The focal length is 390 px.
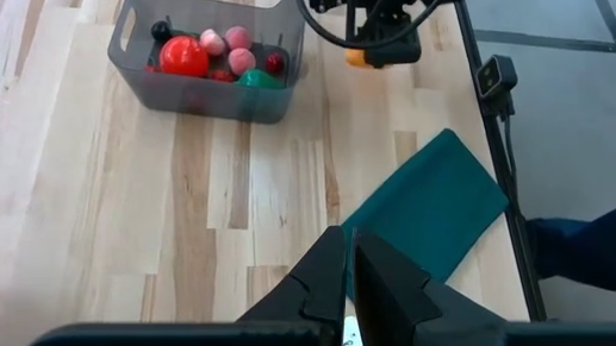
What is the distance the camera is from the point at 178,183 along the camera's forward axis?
430mm

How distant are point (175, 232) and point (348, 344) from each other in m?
0.212

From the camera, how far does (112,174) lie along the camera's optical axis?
42.4cm

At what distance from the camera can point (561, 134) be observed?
1683 millimetres

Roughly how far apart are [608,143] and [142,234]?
203.4 centimetres

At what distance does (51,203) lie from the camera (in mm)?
402

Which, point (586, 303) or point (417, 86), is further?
point (586, 303)

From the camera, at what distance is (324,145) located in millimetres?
476

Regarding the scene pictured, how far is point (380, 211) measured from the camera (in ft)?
1.445

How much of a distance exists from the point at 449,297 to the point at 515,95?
1.945m

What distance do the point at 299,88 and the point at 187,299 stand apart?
0.287m

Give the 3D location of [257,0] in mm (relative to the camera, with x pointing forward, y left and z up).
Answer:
(558, 71, 248)

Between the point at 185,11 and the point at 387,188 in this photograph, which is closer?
the point at 387,188

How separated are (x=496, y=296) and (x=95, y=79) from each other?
0.534m

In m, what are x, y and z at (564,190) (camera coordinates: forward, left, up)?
(1.563, -1.068, -0.074)

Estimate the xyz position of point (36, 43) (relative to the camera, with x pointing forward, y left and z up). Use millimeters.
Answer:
(476, 329, 158)

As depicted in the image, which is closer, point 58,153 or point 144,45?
point 58,153

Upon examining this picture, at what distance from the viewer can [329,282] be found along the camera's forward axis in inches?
2.79

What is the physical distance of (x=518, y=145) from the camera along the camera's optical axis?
5.313ft

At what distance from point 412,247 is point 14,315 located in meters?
0.396

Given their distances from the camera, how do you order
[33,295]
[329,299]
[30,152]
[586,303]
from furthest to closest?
[586,303] > [30,152] > [33,295] > [329,299]

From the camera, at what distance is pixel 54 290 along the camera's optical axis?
14.57 inches

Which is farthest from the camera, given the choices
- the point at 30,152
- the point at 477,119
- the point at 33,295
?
the point at 477,119
